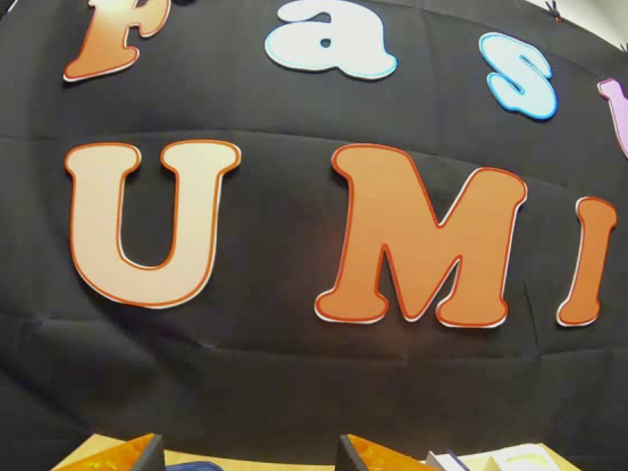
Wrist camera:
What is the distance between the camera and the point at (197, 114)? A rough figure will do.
0.53m.
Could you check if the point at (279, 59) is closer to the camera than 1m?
Yes.
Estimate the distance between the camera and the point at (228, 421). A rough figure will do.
0.60m.
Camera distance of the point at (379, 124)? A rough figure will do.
0.55m.
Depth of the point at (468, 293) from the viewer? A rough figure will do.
0.54m.
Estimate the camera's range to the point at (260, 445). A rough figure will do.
0.61m.
